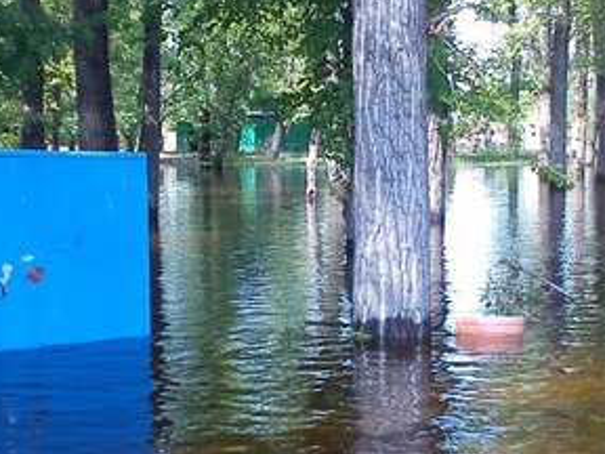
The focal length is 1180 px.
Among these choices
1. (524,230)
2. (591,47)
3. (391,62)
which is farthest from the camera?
(591,47)

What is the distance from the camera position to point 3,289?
38.5 feet

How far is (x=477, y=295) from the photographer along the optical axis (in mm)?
15473

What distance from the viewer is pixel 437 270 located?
60.7 ft

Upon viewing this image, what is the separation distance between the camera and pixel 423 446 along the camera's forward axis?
791cm

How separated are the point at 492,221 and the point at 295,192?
1492 centimetres

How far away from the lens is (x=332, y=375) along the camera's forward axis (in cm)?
1045

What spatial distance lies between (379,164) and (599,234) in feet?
45.9

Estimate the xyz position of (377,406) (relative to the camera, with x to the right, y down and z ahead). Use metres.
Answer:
(0.58, 1.41, 9.17)

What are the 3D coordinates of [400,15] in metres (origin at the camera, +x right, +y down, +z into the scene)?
(0.96, -2.06, 11.54)

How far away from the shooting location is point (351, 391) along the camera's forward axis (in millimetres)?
9744

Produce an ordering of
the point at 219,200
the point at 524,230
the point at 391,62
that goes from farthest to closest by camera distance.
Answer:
the point at 219,200
the point at 524,230
the point at 391,62

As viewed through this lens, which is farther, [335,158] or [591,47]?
[591,47]

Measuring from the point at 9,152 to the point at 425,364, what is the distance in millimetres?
4505

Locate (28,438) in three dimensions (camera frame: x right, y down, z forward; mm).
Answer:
(-1937, 1494, 8343)

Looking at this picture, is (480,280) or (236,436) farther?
(480,280)

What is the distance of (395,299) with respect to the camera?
11676 mm

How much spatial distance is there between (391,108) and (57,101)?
33.4 meters

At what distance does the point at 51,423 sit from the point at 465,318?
15.6 feet

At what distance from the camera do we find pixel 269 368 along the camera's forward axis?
426 inches

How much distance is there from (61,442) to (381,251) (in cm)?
437

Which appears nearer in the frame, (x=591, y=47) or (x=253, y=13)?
(x=253, y=13)

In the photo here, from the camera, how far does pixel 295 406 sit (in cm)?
925
